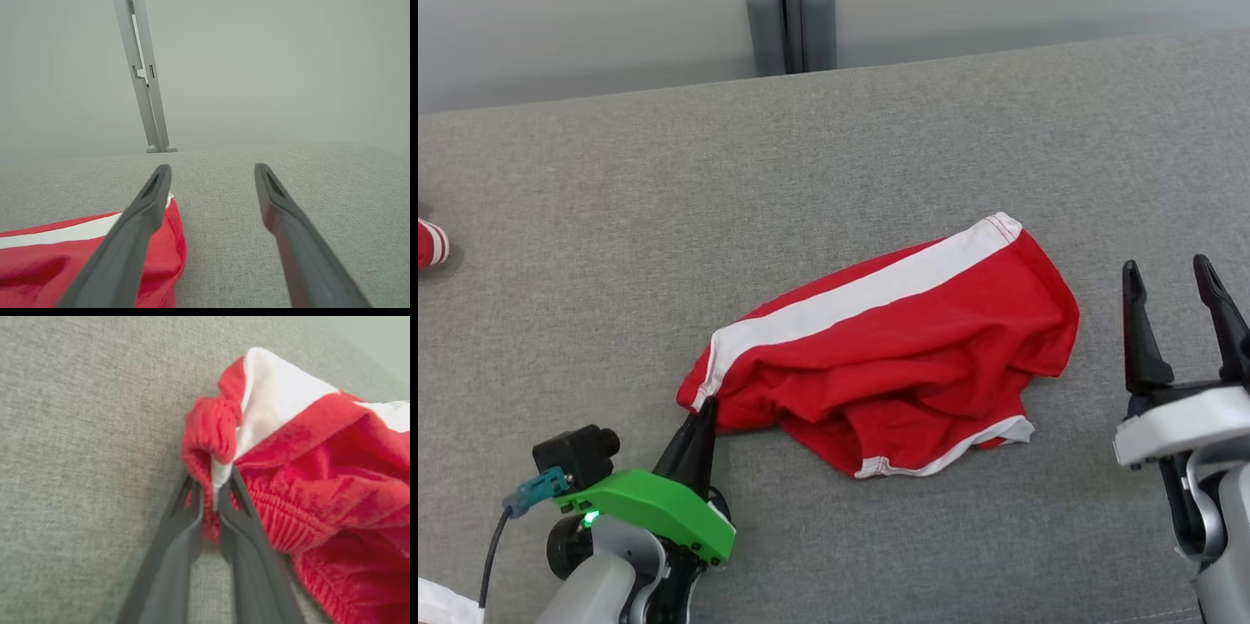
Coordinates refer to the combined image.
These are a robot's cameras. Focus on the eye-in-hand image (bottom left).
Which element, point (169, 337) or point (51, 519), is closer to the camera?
point (51, 519)

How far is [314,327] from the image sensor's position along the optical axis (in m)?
0.317

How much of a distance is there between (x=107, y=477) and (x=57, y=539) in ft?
0.086

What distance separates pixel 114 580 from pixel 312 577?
8.9 centimetres

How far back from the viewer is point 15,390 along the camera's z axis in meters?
0.100

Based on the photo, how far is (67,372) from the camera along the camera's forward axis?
0.114 m

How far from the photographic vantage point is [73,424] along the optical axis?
0.107 meters

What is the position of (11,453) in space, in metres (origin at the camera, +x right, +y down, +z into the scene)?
(-0.060, -0.005, 0.092)

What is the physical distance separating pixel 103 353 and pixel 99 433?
0.131 ft

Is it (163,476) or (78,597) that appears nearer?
(78,597)

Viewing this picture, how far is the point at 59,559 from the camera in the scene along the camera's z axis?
8.9cm

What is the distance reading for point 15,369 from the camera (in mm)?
103

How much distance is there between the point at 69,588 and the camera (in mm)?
88

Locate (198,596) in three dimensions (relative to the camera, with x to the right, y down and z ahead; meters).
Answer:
(-0.002, 0.045, 0.110)

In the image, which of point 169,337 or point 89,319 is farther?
point 169,337

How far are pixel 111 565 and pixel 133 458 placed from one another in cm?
3.9

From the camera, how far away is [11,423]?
9.5 cm

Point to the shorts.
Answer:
[360,508]
